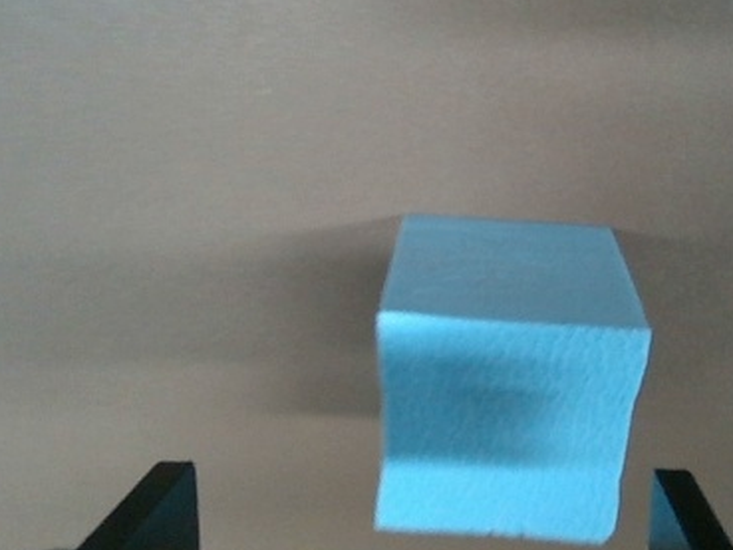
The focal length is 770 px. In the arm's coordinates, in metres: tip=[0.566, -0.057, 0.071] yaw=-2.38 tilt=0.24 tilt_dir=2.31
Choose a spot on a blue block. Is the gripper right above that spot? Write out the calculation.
Blue block: at (513, 324)
Going straight down, the gripper lands at: (426, 494)
Offset right in the image ~ 0.019 m
Offset up in the image ~ 0.043 m
Image right, in the arm's axes = (cos(yaw), sin(yaw)) = (cos(-2.38), sin(-2.38)) = (-0.724, -0.690)
Image up, in the arm's axes = (-sin(yaw), cos(yaw)) = (0.690, -0.724)
Move = offset right * image right + offset up * image up = 0.019 * (-0.724, -0.690) + 0.043 * (0.690, -0.724) = (0.016, -0.044) m
Goal = tip + move = (0.566, -0.057) + (0.016, -0.044) = (0.582, -0.101) m
Length of the move = sqrt(0.016**2 + (-0.044)**2) = 0.047 m
Lined up (within 0.02 m)? 0.047 >= 0.02, so no
